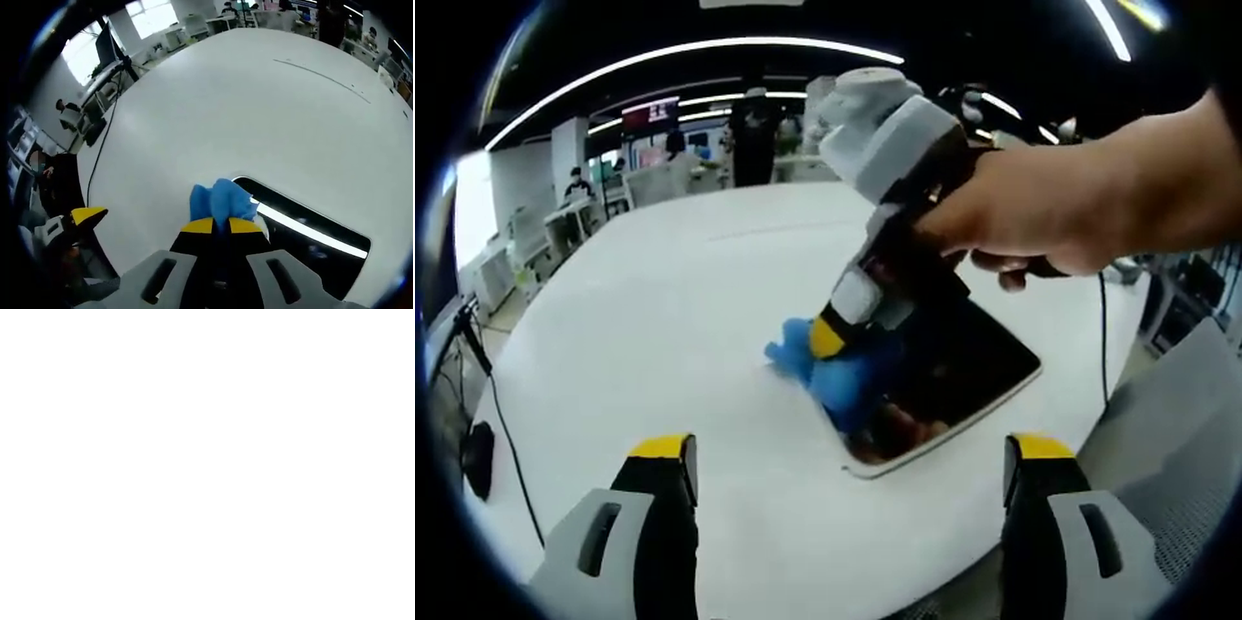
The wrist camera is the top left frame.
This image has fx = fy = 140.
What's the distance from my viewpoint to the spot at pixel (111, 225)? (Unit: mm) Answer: About 158mm.
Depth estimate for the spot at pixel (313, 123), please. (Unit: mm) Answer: About 166mm.
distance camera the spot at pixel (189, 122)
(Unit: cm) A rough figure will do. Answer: About 22cm.
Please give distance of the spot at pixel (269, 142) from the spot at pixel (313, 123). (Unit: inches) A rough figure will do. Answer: About 3in.
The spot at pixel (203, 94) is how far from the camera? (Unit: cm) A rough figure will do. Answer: About 25cm.
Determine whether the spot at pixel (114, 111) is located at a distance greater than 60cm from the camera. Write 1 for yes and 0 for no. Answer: 0
